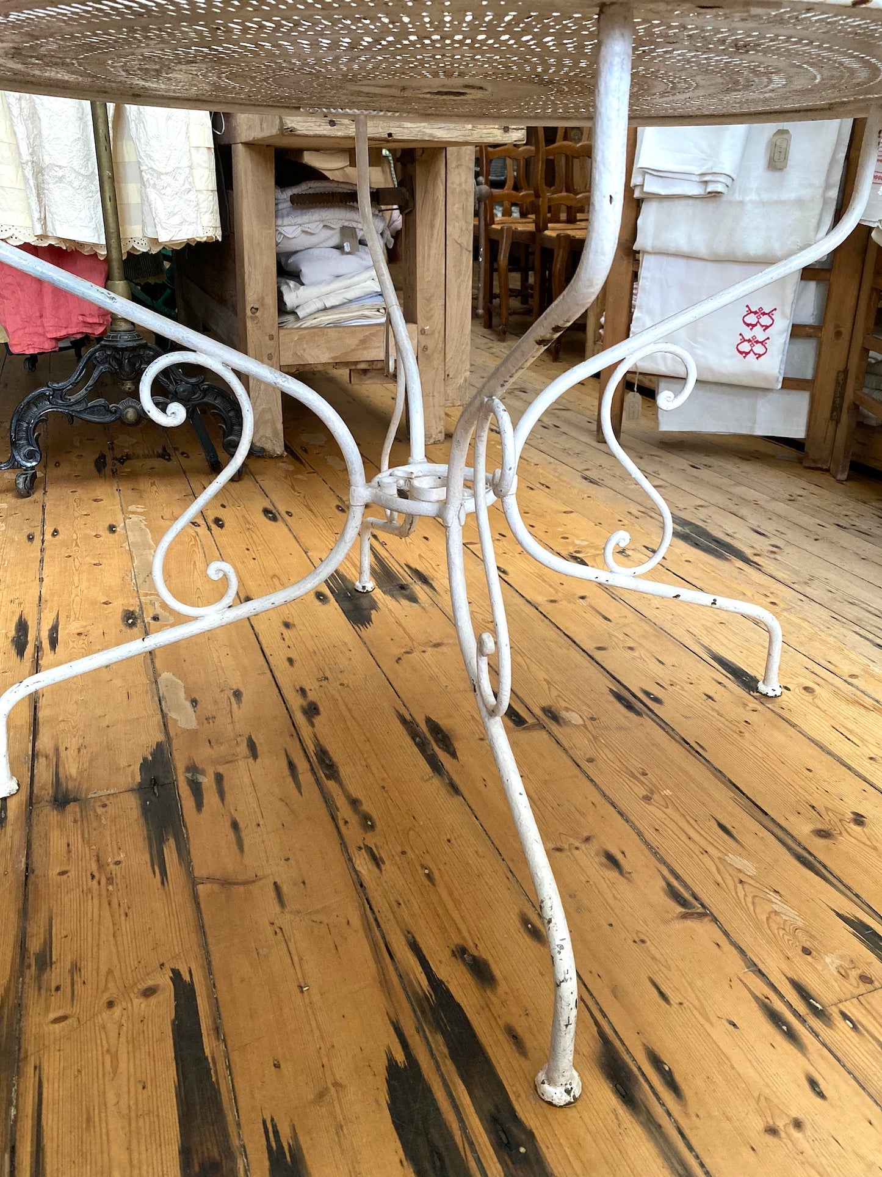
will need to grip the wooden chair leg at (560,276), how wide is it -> Somewhere near 4.4 centimetres.
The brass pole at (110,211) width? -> About 2.9 centimetres across.
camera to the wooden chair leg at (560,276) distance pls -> I'd say 452.1 centimetres.
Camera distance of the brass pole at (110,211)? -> Roughly 290.1 centimetres.
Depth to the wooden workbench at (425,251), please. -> Estimated at 314.8 centimetres.
